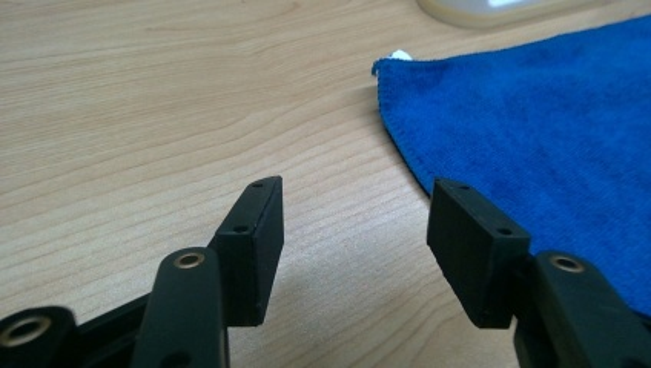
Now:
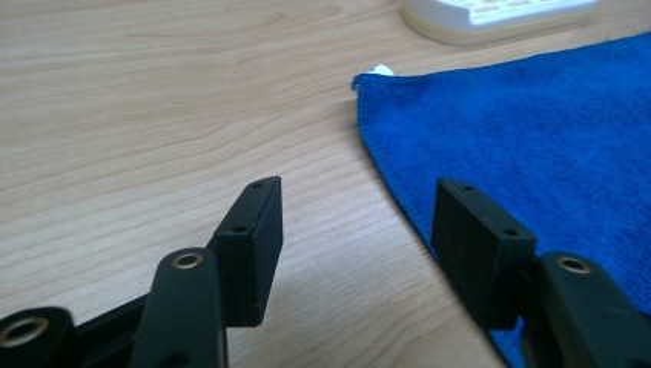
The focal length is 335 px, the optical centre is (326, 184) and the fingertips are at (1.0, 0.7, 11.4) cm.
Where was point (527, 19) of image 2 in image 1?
out of view
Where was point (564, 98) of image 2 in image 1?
[589, 78]
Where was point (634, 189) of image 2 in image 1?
out of view
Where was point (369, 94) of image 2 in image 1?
[389, 79]
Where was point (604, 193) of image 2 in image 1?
[634, 173]
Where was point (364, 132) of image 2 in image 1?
[386, 118]
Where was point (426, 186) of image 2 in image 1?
[450, 169]
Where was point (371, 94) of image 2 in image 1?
[392, 78]
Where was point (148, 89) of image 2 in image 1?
[169, 82]
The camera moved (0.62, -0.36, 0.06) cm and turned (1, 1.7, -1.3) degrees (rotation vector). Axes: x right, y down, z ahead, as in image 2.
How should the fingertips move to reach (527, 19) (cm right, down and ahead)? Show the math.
Match in image 1: out of view, so can't triangulate
Depth ≈ 23.0 cm
Right of the camera ≈ 14.0 cm
Down from the camera ≈ -11.5 cm
From the fingertips = (right, down, depth) - fingertips = (14.0, -11.5, 23.0) - (1.0, 0.7, 11.4) = (13.0, -12.2, 11.6) cm
Between the fingers? no
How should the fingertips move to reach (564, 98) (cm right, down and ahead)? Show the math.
Match in image 1: (589, 78)
Lens distortion: small
Corrected for the turn = (589, 78) rotated by (-1, -1.7, 1.3) degrees = (574, 92)
Disparity in x = 574 - 564 = 10 px
Pixels from centre = 574 - 326 = 248 px
Depth = (focal length × move right - pixels from centre × move ahead) / disparity = (335 × 0.62 - 248 × 0.06) / 10 = (207.7 - 14.88) / 10 = 192.82 / 10 = 19.3 cm
Right of the camera ≈ 13.9 cm
Down from the camera ≈ -5.0 cm
From the fingertips = (right, down, depth) - fingertips = (13.9, -5.0, 19.3) - (1.0, 0.7, 11.4) = (12.9, -5.7, 7.9) cm
Between the fingers? no
